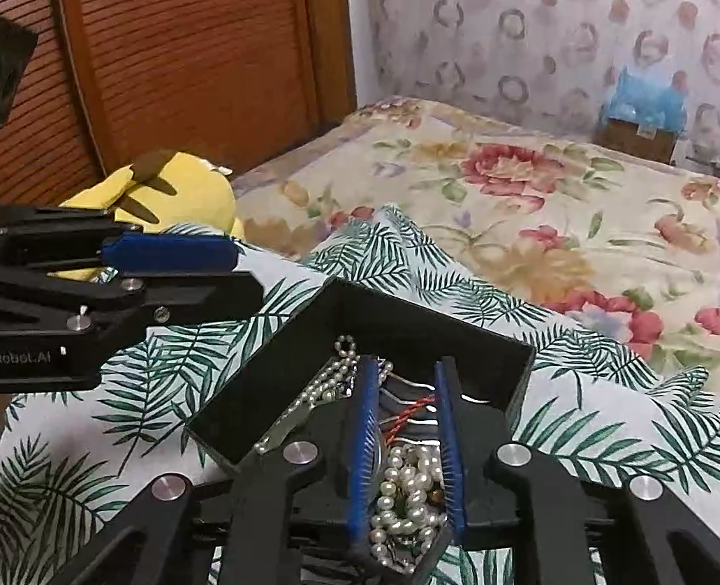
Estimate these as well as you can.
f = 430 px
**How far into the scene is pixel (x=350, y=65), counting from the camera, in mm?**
About 2097 mm.

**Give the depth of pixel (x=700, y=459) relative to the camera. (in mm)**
Looks like 177 mm.

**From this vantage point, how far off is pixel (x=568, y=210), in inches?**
Roughly 34.4 in.

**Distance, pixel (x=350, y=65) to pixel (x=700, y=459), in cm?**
roughly 234.3 cm

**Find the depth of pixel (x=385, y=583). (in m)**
Somewhere near 0.175 m.

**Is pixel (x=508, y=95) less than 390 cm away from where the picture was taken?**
Yes.

